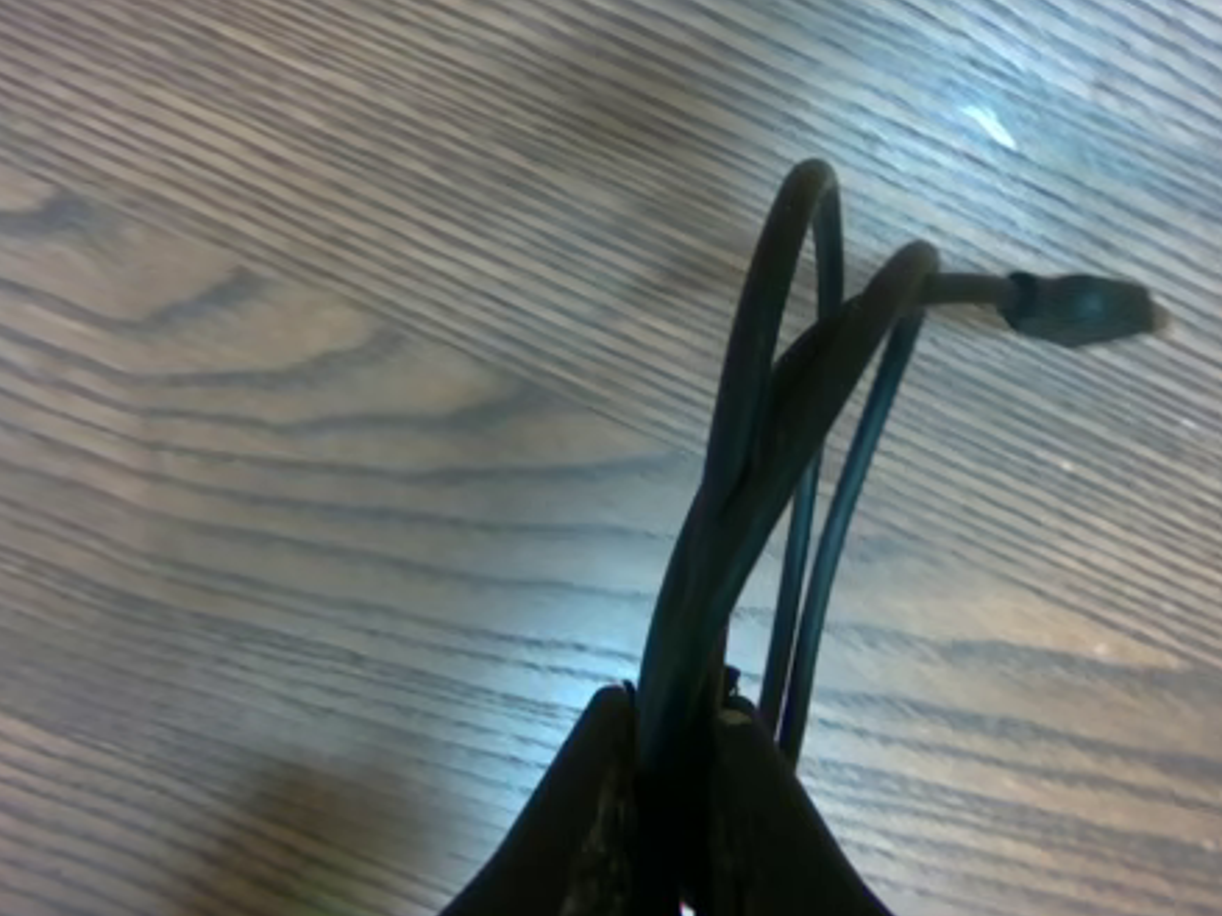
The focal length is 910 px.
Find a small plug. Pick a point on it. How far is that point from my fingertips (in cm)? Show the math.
Where the fingertips would meet: at (679, 739), depth ≈ 9.5 cm
Small plug: at (1078, 310), depth ≈ 17.5 cm
Ahead = object depth - fingertip depth = 17.5 - 9.5 = 8.0 cm
Right of the fingertips ≈ 7.7 cm
Down from the fingertips ≈ -5.5 cm
Straight-line distance = √(ahead² + right² + down²) = √(8.0² + 7.7² + (-5.5)²) = 12.4 cm
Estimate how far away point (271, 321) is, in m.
0.18
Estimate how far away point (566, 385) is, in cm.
18.4
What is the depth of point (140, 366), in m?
0.19
